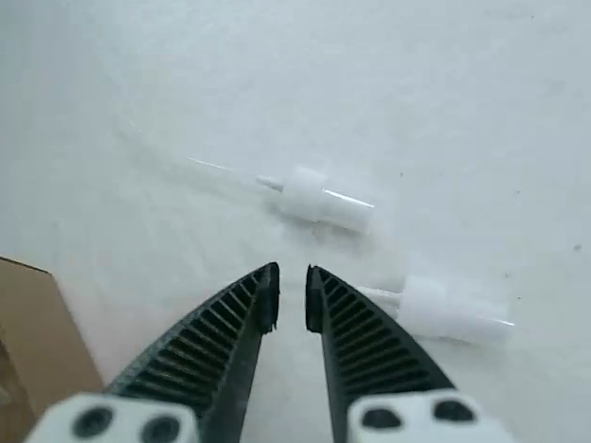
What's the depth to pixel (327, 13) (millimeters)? Depth: 250 millimeters.
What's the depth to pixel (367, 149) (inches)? 8.5 inches.
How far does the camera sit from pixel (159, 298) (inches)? Looks like 8.4 inches.
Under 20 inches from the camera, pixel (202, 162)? yes
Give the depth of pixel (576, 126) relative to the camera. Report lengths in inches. I'd estimate 7.8 inches.
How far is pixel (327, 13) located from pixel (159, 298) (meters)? I get 0.185 meters.
